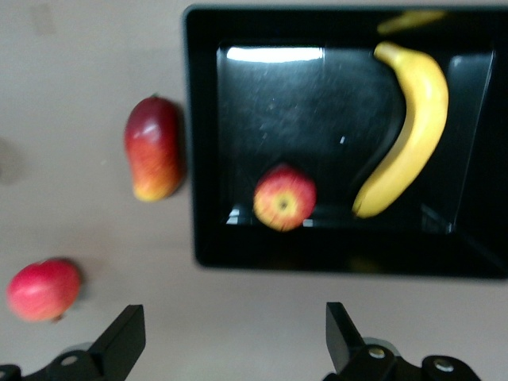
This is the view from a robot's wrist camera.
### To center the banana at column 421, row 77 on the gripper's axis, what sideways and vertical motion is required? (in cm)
17.8 cm to the right / 16.8 cm up

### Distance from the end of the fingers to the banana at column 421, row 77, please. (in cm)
around 29.4 cm

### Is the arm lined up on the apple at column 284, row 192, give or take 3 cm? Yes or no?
no

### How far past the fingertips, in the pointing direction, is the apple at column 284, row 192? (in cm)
around 16.4 cm

